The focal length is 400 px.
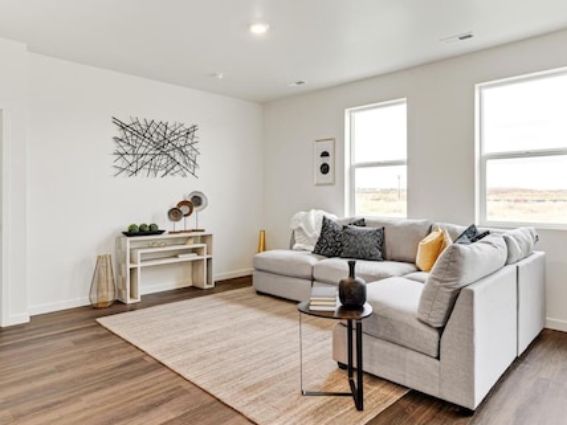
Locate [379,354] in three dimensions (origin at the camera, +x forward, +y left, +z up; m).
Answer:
(2.51, -0.59, -0.86)

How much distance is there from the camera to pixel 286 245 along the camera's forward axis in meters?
5.86

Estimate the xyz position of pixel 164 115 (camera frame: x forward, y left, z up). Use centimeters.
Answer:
(497, 148, 121)

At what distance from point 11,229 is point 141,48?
2.05 m

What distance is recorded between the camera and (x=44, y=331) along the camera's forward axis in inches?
137

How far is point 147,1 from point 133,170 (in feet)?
7.44

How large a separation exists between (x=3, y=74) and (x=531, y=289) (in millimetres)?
4753

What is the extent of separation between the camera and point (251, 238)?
19.7 feet

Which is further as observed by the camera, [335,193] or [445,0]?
[335,193]

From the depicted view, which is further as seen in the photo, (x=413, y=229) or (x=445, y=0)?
(x=413, y=229)

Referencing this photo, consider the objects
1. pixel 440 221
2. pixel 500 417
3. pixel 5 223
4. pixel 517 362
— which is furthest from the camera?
pixel 440 221

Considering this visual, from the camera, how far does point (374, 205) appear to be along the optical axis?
16.2ft

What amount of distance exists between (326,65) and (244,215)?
250 cm

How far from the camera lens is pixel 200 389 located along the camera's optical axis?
8.12ft

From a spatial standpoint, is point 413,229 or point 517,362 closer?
point 517,362

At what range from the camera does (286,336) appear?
10.9 feet

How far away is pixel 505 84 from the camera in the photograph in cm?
386

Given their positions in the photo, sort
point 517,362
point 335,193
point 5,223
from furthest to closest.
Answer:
point 335,193
point 5,223
point 517,362

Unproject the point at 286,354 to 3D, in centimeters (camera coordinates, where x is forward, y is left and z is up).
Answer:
(297, -2, -102)

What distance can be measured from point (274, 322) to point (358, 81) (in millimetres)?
3061

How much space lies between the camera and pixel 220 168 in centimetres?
561

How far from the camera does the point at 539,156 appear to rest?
12.0 ft

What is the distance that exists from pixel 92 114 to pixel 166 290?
222cm
